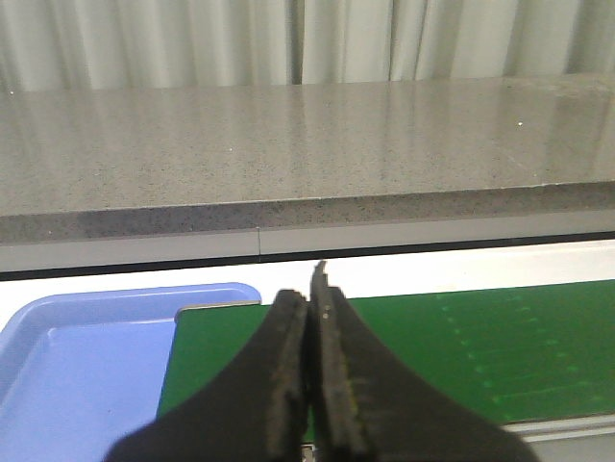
the spot at pixel (x=409, y=143) camera depth: 75.7 centimeters
closest to lens, the spot at pixel (x=590, y=190) or the spot at pixel (x=581, y=32): the spot at pixel (x=590, y=190)
the spot at pixel (x=503, y=45) depth estimate: 117.9 centimeters
the spot at pixel (x=218, y=191) depth from viewpoint: 61.8 centimeters
the spot at pixel (x=94, y=320) distance to camera: 52.4 centimeters
the spot at pixel (x=492, y=233) camera distance: 64.3 centimeters
the spot at pixel (x=503, y=45) to the spot at pixel (x=409, y=143) straight line: 60.9 centimeters
